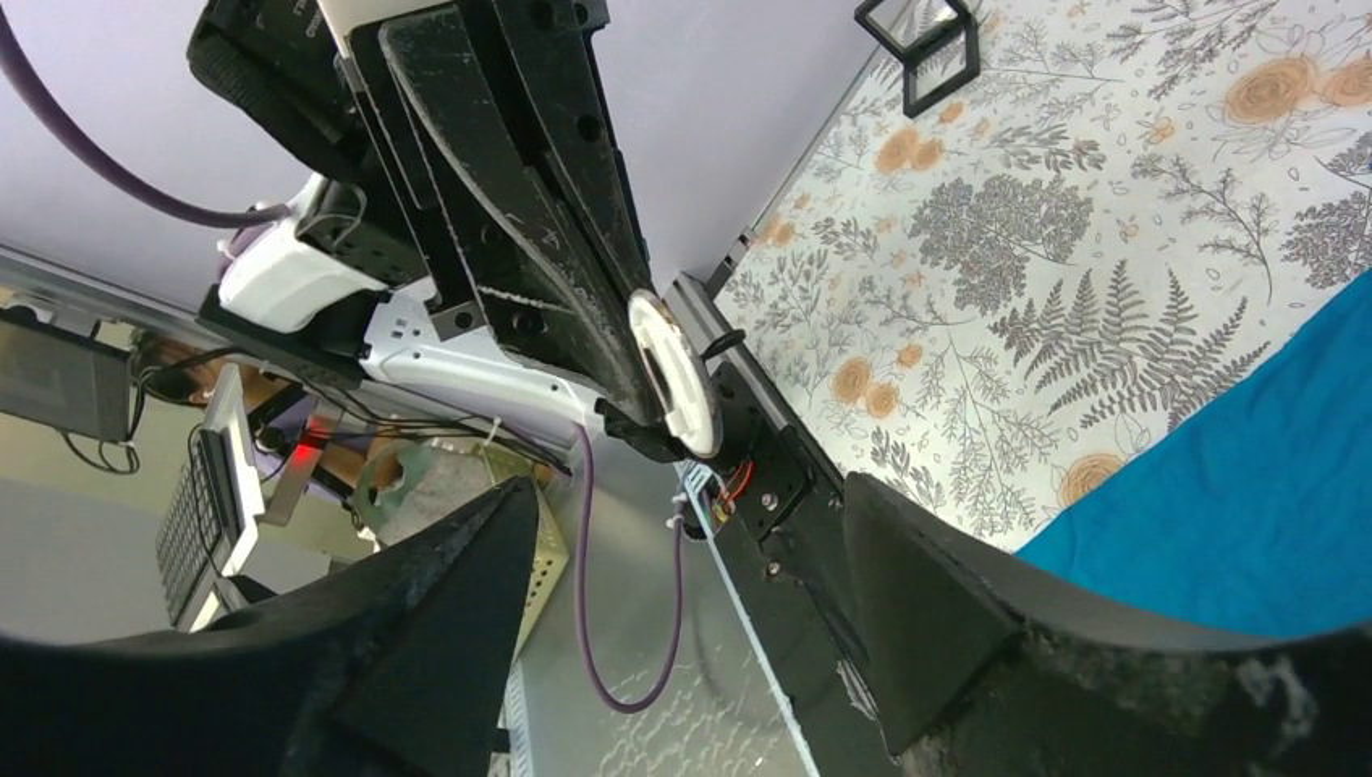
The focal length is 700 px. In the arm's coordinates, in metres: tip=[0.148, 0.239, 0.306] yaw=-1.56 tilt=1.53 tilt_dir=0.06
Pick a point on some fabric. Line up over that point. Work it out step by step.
Fabric: at (1041, 258)
Spot straight below the gripper: (1241, 692)
Offset right in the picture ≈ -0.004 m
Offset up in the picture ≈ 0.271 m
Picture right, in the arm's axes = (cos(yaw), sin(yaw)) = (cos(-1.56), sin(-1.56)) = (0.011, -1.000)
Picture up, in the arm's axes = (-sin(yaw), cos(yaw)) = (1.000, 0.011)
Move = offset right × picture right + offset up × picture up = -0.004 × (0.011, -1.000) + 0.271 × (1.000, 0.011) = (0.271, 0.007) m
Target = tip + move = (0.148, 0.239) + (0.271, 0.007) = (0.419, 0.246) m
Length of the move = √(0.271² + 0.007²) = 0.271 m
Lined up before the move (within 0.02 m)? 0.271 ≥ 0.02, so no
